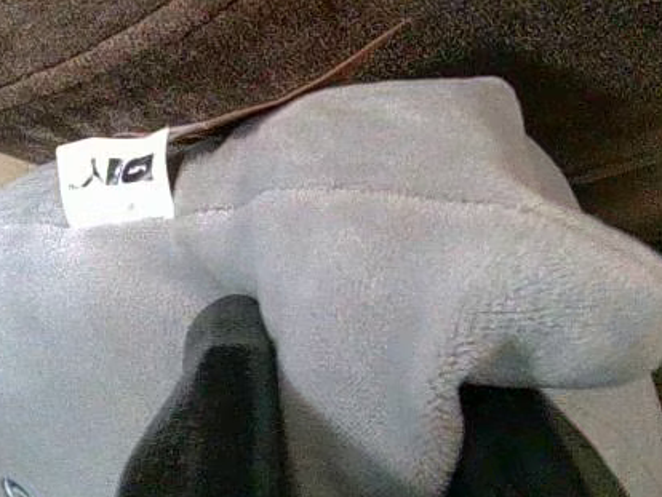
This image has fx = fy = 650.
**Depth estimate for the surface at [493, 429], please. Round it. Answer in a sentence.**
The z-distance from the camera to the surface at [493, 429] is 0.06 m.

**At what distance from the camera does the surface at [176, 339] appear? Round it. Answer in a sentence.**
From the viewpoint of this photo, the surface at [176, 339] is 0.11 m away.

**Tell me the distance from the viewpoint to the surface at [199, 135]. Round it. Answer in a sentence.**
The camera is separated from the surface at [199, 135] by 0.12 m.

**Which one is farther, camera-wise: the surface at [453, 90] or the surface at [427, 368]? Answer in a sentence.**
In this photo, of the surface at [453, 90] and the surface at [427, 368], the more distant one is the surface at [453, 90].

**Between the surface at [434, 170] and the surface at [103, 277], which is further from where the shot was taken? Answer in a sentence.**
Out of the surface at [103, 277] and the surface at [434, 170], the one further from the camera is the surface at [103, 277].

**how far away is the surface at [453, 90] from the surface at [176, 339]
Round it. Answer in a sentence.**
The direct distance between the surface at [176, 339] and the surface at [453, 90] works out to 0.06 m.

